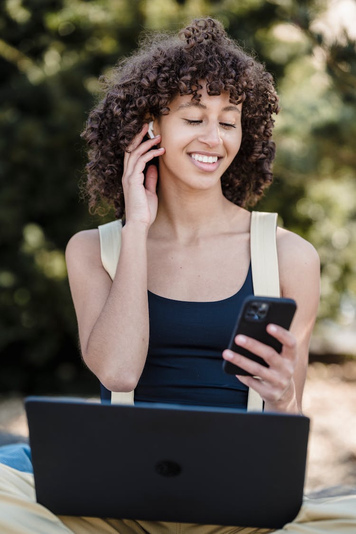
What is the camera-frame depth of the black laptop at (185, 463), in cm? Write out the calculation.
Opposite edges: (30, 450), (306, 468)
Actual span across the line of sight ≈ 35.9 cm
Apparent span = √((306 − 30)² + (468 − 450)²) = 277 px
Focal length ≈ 1640 px
Distance = focal length × actual span / apparent span = 1640 × 35.9 / 277 = 212.5 cm
